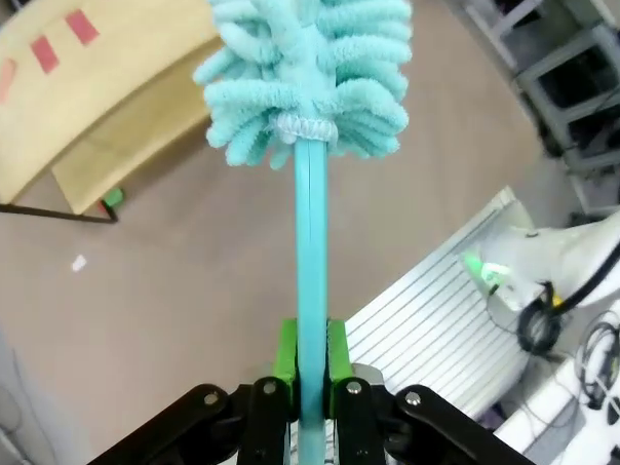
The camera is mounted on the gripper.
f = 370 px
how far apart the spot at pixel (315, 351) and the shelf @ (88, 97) 31.5 centimeters
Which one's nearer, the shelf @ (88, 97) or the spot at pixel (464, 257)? the shelf @ (88, 97)
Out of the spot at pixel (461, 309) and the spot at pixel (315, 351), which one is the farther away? the spot at pixel (461, 309)
